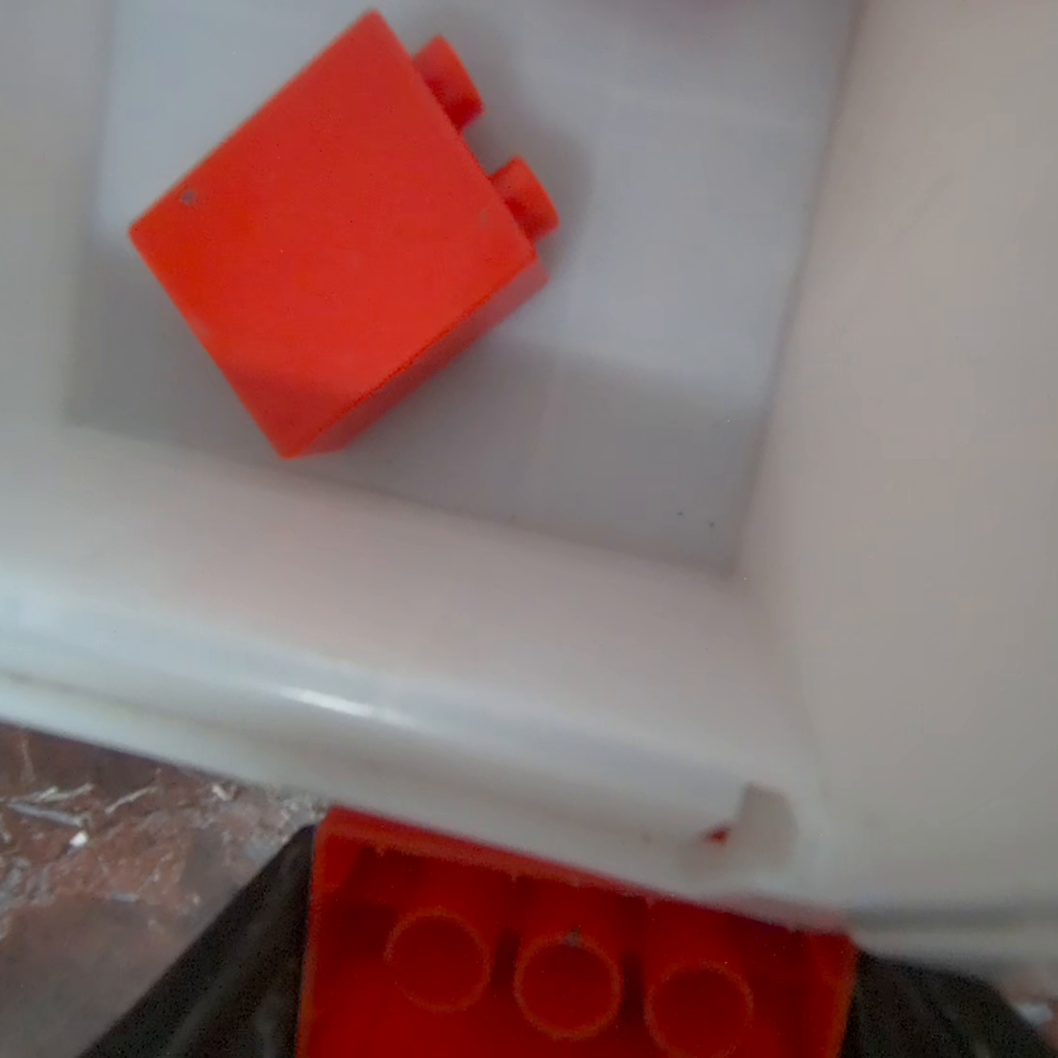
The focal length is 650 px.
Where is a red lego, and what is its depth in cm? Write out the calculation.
Pixel: (339, 248)
Edges: (206, 349), (464, 142)
Apparent size = √((464 − 206)² + (349 − 142)²) = 331 px
Actual size ≈ 3.8 cm
Depth = focal length × actual size / apparent size = 650 × 3.8 / 331 = 7.5 cm
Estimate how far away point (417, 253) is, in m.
0.07
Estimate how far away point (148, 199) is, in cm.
9.1
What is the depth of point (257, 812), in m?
0.10
